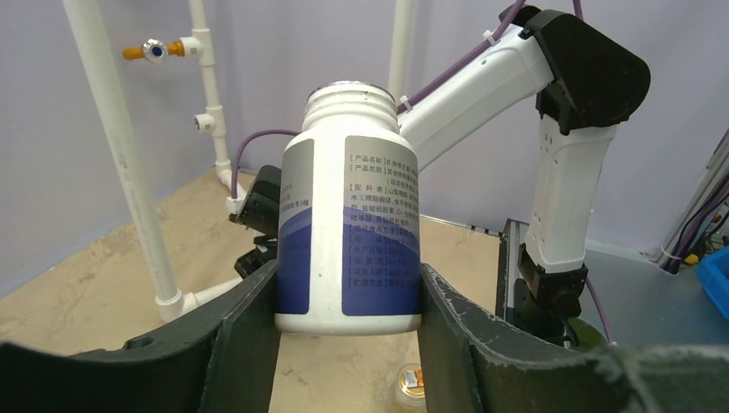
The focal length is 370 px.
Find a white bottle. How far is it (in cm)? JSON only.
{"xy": [347, 279], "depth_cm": 10.8}
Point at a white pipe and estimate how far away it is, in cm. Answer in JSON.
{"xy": [92, 39], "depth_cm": 33.1}
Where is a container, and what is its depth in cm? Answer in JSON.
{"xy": [712, 270], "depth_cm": 62.6}
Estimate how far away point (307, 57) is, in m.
0.78
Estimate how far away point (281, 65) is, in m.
0.81
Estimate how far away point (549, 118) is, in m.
0.39
